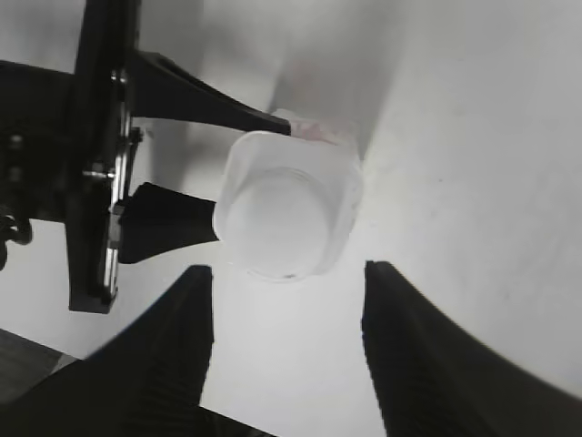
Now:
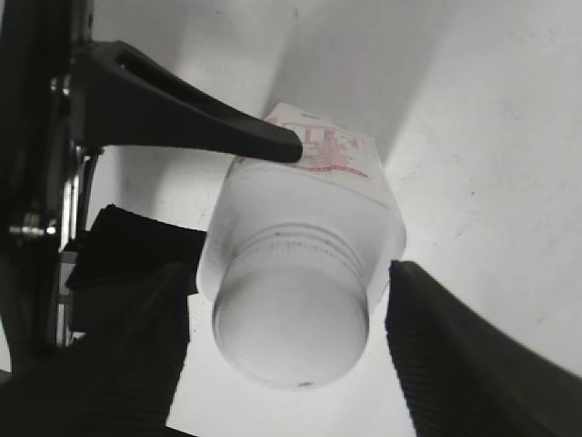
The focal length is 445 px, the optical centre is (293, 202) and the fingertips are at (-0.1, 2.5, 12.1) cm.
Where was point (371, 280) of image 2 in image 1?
[339, 213]
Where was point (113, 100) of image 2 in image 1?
[156, 83]
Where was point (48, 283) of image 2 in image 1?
[101, 231]
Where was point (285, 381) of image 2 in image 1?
[273, 272]
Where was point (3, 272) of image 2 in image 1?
[75, 208]
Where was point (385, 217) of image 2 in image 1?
[349, 166]
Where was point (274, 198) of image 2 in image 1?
[269, 152]
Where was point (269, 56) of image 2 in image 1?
[270, 72]
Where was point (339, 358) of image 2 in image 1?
[312, 252]
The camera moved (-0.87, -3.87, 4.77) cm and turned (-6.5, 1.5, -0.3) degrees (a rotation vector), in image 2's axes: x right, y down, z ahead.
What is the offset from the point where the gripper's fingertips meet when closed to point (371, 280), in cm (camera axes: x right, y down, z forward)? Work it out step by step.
Match in image 1: (339, 213)
Lens distortion: small
Corrected for the turn = (339, 213) rotated by (6.5, -1.5, 0.3) degrees = (327, 163)
Shift in y = 163 - 280 = -117 px
Pixels from centre = 163 - 202 = -39 px
Depth = (focal length × move down - pixels from centre × move ahead) / shift = (445 × (-3.87) - (-39) × 4.77) / (-117) = (-1722.15 - (-186.03)) / (-117) = -1536.12 / (-117) = 13.1 cm
Right of the camera = (x - centre x) × depth / focal length = (371 - 293) × 13.1 / 445 = 2.3 cm
Down from the camera = (y - centre y) × depth / focal length = (280 - 202) × 13.1 / 445 = 2.3 cm
Offset = (right, down, depth) - fingertips = (2.3, 2.3, 13.1) - (-0.1, 2.5, 12.1) = (2.4, -0.2, 1.0) cm
Between the fingers? maybe
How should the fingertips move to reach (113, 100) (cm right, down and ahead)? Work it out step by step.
Match in image 1: (156, 83)
Lens distortion: small
Corrected for the turn = (156, 83) rotated by (6.5, -1.5, 0.3) degrees = (138, 25)
Shift in y = 25 - 100 = -75 px
Pixels from centre = 25 - 202 = -177 px
Depth = (focal length × move down - pixels from centre × move ahead) / shift = (445 × (-3.87) - (-177) × 4.77) / (-75) = (-1722.15 - (-844.29)) / (-75) = -877.86 / (-75) = 11.7 cm
Right of the camera = (x - centre x) × depth / focal length = (113 - 293) × 11.7 / 445 = -4.7 cm
Down from the camera = (y - centre y) × depth / focal length = (100 - 202) × 11.7 / 445 = -2.7 cm
Offset = (right, down, depth) - fingertips = (-4.7, -2.7, 11.7) - (-0.1, 2.5, 12.1) = (-4.6, -5.2, -0.4) cm
Between the fingers? no
